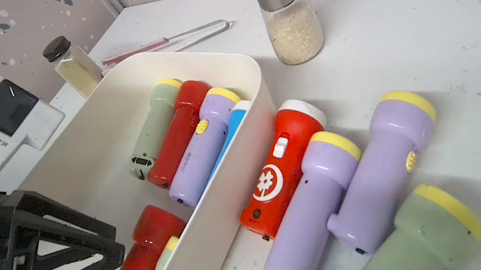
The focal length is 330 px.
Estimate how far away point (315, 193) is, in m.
0.255
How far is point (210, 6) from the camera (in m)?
0.599
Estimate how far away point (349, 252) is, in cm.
25.4
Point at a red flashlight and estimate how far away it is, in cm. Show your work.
Pixel: (300, 120)
Edges: (251, 230), (308, 103)
Apparent size = √((308 - 251)² + (230 - 103)²) = 139 px
Physical size ≈ 11.6 cm
Distance from the camera = focal length · physical size / apparent size = 330 · 11.6 / 139 = 27.5 cm
